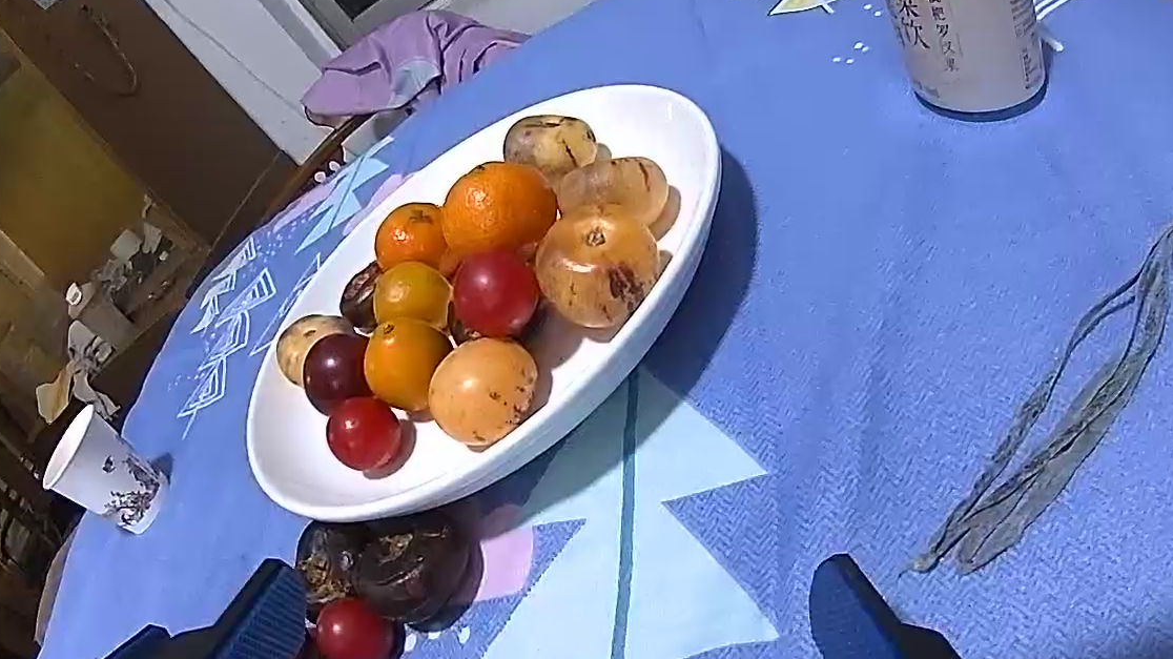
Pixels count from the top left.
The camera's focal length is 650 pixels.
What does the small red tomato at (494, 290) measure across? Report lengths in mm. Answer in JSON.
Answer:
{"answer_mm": 31}
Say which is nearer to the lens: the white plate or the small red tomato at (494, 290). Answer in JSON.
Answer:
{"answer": "small red tomato"}
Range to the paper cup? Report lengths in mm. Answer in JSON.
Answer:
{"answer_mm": 362}
